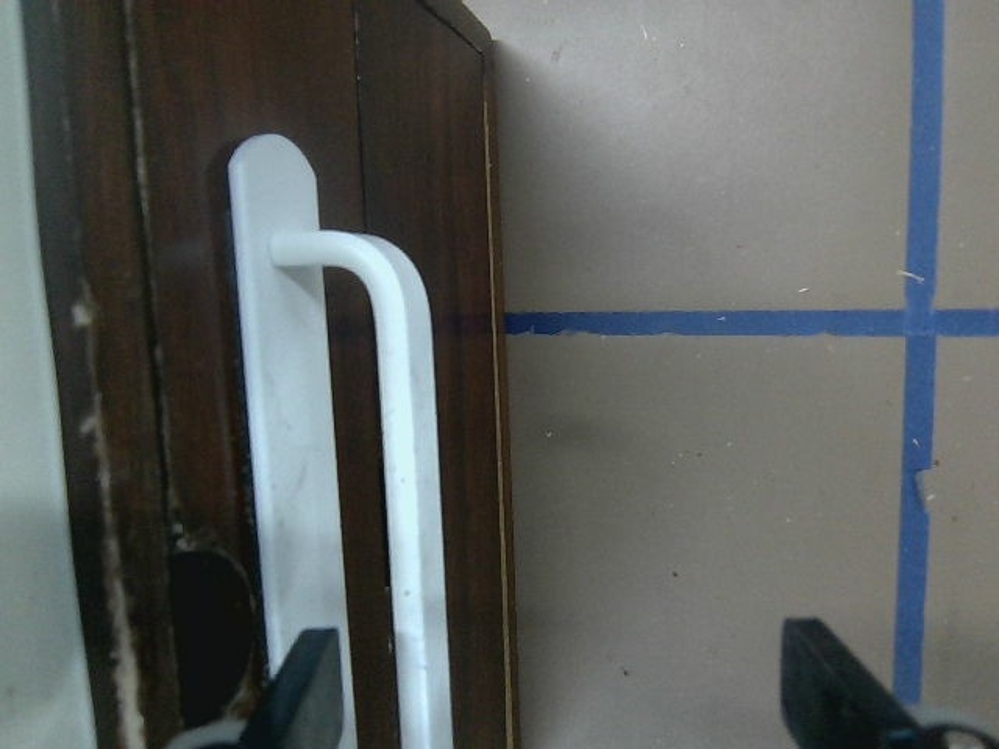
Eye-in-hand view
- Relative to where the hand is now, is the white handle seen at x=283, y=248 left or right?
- My answer: left.
